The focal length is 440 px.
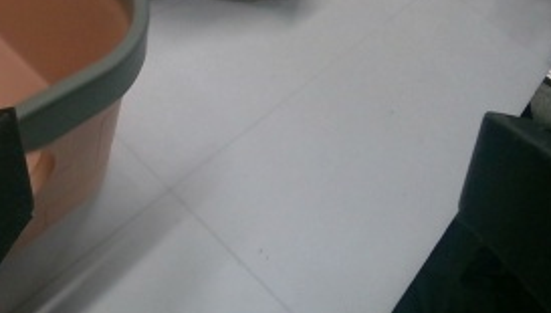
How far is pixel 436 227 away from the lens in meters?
0.239

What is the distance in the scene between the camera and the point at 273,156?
0.747ft

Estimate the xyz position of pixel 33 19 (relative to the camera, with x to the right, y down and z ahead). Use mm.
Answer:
(-104, -59, 176)

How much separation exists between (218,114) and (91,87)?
122mm

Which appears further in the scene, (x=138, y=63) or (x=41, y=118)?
(x=138, y=63)

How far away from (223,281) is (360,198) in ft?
0.285

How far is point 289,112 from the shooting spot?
0.816ft

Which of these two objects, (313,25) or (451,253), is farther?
(313,25)

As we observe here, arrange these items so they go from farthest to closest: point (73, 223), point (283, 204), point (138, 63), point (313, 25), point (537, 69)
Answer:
point (537, 69) → point (313, 25) → point (283, 204) → point (73, 223) → point (138, 63)

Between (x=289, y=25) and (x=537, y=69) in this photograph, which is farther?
(x=537, y=69)

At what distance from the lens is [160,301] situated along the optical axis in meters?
0.168

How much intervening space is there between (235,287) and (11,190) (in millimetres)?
122

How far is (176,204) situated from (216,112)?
60 millimetres

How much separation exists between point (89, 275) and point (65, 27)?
0.099 m

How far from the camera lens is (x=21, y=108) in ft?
0.292

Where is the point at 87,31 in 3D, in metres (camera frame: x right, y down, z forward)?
(-0.070, -0.047, 0.156)

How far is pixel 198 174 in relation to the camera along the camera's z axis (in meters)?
0.206

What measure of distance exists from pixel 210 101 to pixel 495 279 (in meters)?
0.166

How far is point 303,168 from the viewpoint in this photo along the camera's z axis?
230 mm

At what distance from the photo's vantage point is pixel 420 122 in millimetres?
280

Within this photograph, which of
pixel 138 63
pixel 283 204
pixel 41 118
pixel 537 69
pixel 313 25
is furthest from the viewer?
pixel 537 69

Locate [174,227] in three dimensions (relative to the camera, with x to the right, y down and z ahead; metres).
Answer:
(-0.044, 0.031, 0.188)

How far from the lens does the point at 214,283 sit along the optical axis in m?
0.180
